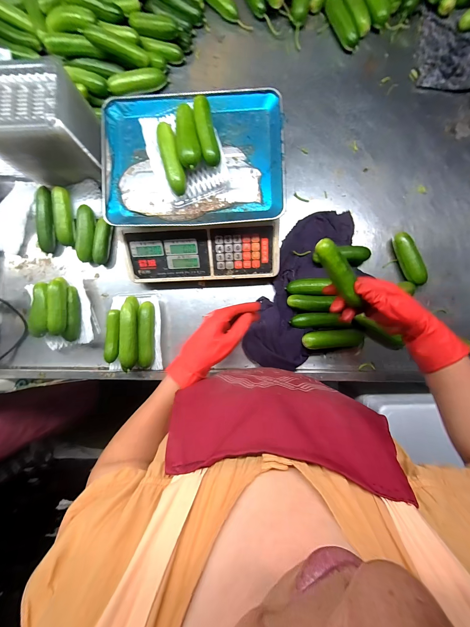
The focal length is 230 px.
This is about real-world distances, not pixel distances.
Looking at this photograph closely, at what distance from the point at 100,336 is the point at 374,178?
0.71m

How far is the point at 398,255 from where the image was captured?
0.50m

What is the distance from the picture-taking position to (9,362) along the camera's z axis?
55.5 cm

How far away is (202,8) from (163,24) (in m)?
0.12

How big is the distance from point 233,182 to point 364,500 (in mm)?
475

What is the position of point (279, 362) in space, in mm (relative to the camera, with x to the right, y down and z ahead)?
(89, 97, 471)

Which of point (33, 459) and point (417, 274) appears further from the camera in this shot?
point (33, 459)

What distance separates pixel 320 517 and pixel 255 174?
1.583 ft

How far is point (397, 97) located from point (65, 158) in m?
0.77

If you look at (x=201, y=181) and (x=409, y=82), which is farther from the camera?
(x=409, y=82)

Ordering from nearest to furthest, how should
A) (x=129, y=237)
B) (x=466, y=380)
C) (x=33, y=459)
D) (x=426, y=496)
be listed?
1. (x=426, y=496)
2. (x=466, y=380)
3. (x=129, y=237)
4. (x=33, y=459)

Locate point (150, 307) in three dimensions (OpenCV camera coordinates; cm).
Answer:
(-18.0, -1.4, 50.1)

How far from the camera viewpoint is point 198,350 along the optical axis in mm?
348

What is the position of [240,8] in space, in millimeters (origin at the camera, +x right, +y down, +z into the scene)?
(13, -691, 534)

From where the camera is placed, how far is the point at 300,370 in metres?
0.52

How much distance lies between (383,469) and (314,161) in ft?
1.89

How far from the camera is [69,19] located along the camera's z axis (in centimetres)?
48.2

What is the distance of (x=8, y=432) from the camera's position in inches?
27.16

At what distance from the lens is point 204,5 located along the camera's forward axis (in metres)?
0.54

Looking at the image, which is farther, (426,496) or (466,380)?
(466,380)

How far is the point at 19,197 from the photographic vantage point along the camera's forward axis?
1.773 feet

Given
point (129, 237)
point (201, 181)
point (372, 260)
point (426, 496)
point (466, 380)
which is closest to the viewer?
point (426, 496)

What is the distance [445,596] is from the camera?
0.14 m
